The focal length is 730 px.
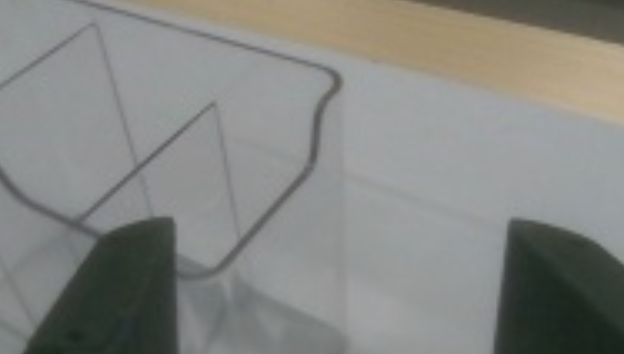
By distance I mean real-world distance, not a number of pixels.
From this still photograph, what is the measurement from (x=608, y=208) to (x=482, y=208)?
0.05 metres

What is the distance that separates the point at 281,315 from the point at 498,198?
0.13 meters

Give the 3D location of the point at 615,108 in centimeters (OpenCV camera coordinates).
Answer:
(14.6, -3.2, 36.0)

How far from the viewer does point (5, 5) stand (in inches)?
8.94

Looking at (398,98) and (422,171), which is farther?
(398,98)

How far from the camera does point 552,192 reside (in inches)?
11.32

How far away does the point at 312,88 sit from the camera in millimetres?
180

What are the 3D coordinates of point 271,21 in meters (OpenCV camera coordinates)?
(-0.025, -0.092, 0.441)

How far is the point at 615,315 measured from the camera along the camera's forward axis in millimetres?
75

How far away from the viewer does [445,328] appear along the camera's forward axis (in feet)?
0.79

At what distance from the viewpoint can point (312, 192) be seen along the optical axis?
173 mm

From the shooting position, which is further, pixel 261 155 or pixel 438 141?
pixel 438 141

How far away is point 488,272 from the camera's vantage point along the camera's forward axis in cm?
25.9

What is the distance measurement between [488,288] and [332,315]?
0.07 m

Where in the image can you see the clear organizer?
(118, 175)

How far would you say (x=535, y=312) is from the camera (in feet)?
0.29

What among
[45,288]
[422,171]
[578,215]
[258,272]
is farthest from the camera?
[422,171]

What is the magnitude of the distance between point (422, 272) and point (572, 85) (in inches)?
6.63
